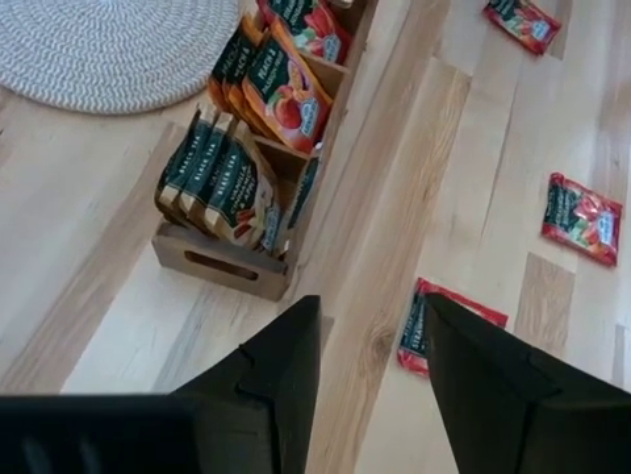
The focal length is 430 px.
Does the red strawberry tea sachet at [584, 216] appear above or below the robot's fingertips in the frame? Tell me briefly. In the frame, the red strawberry tea sachet at [584, 216] is above the robot's fingertips.
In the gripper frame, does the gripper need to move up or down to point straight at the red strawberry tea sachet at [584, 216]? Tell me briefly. The gripper should go down.
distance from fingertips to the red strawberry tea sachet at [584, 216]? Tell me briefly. That's about 13.2in.
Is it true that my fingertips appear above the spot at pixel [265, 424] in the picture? Yes.
